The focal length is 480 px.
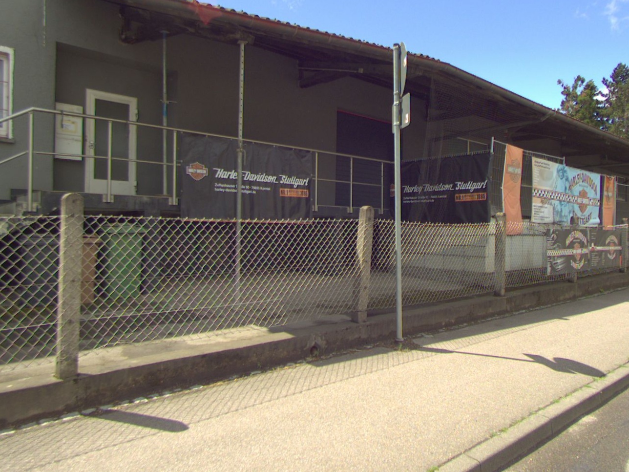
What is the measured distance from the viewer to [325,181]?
475 inches

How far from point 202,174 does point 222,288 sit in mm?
1851

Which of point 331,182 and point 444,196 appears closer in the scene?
point 444,196

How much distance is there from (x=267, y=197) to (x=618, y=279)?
8.15 metres

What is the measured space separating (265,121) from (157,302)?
5305 millimetres

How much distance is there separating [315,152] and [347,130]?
64.7 inches

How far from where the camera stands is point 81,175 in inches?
348

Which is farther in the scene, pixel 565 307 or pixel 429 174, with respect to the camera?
pixel 429 174

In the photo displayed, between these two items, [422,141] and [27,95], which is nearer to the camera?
[27,95]

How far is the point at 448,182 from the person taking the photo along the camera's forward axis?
9.91 meters

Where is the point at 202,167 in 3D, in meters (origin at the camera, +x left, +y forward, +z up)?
(1.83, 8.00, 1.08)

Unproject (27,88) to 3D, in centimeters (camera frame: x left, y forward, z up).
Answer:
(461, 782, 229)

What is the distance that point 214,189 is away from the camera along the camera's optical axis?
8165 millimetres

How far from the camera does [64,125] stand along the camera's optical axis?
8533mm

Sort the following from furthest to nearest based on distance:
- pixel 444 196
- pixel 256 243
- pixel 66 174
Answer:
pixel 256 243 → pixel 444 196 → pixel 66 174

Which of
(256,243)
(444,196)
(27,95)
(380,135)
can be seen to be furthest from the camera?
(380,135)

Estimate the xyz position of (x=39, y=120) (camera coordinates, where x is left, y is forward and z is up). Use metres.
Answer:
(4.49, 7.95, 1.82)

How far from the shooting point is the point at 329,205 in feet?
32.5

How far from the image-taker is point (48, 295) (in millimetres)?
6534

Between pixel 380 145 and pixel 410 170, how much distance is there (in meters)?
3.30

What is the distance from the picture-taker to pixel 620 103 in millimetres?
61052

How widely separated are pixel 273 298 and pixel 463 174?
4800 millimetres

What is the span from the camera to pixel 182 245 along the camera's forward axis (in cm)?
968
